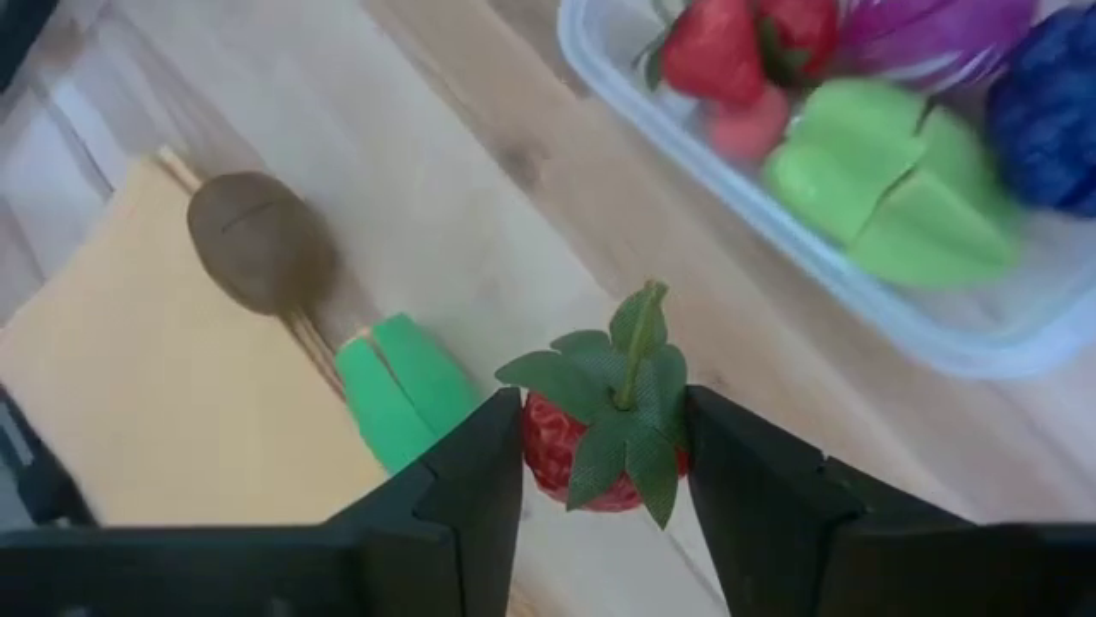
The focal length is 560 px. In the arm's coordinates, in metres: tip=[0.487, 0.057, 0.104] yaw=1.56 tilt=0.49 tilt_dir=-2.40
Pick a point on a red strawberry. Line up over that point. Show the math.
Red strawberry: pixel (603, 449)
Spot straight below the gripper: (604, 406)
Gap right in the image ≈ 0.004 m
Gap up in the image ≈ -0.004 m
Image right, in the arm's axes = (cos(yaw), sin(yaw)) = (cos(1.56), sin(1.56)) = (0.011, 1.000)
Image up, in the arm's axes = (-sin(yaw), cos(yaw)) = (-1.000, 0.011)
Move = gap right × image right + gap up × image up = 0.004 × (0.011, 1.000) + (-0.004) × (-1.000, 0.011) = (0.004, 0.004) m
Goal = tip + move = (0.487, 0.057) + (0.004, 0.004) = (0.491, 0.061) m
Length of the move = √(0.004² + 0.004²) = 0.006 m
Lined up already (within 0.02 m)? 0.006 < 0.02, so yes
